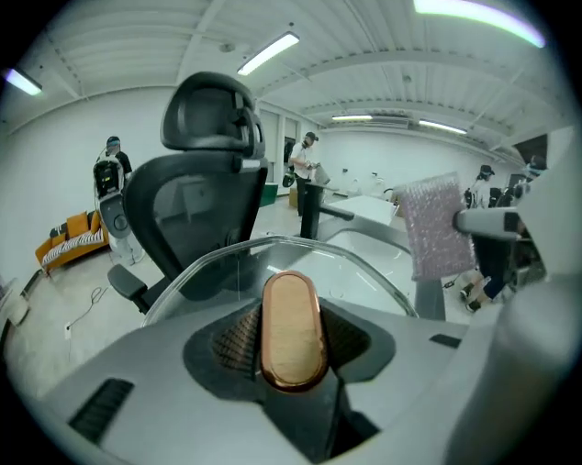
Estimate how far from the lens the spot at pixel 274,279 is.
Around 10.2 centimeters.
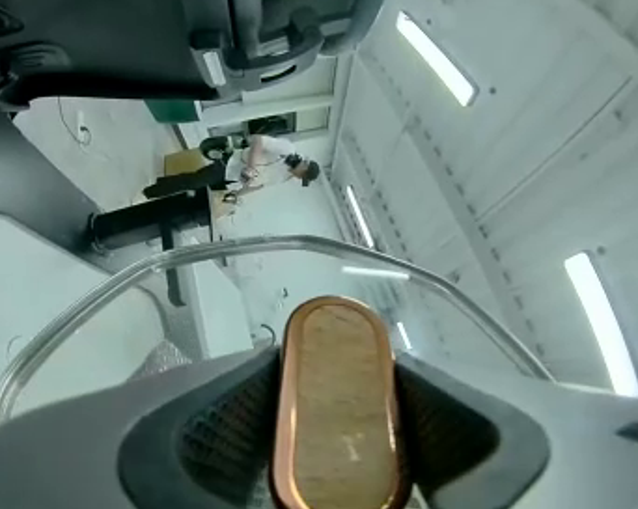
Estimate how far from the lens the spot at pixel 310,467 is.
Around 8.2 centimeters.
